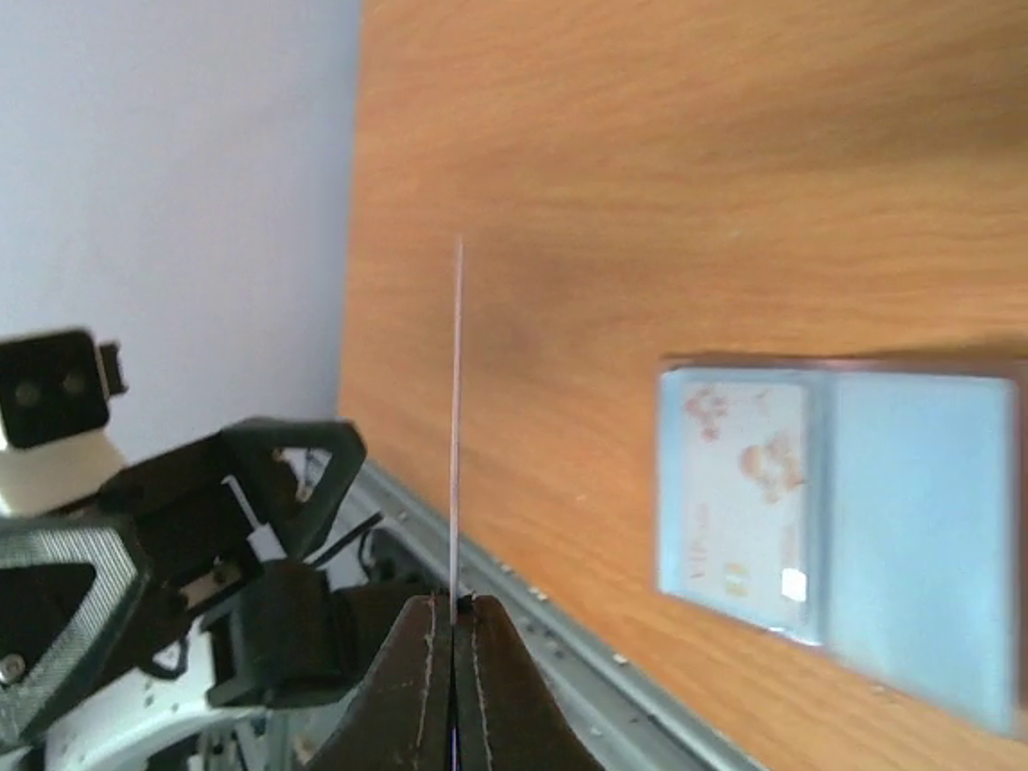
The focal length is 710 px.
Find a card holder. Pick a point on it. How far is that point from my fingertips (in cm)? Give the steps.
Where the fingertips would meet: pixel (453, 632), depth ≈ 9.5 cm
Card holder: pixel (842, 495), depth ≈ 22.4 cm
Ahead = object depth - fingertip depth = 22.4 - 9.5 = 12.9 cm
Right of the fingertips ≈ 12.5 cm
Down from the fingertips ≈ 0.3 cm
Total distance = √(ahead² + right² + down²) = √(12.9² + 12.5² + 0.3²) = 18.0 cm
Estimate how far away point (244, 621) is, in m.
0.431
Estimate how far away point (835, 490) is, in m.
0.226
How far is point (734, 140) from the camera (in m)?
0.275
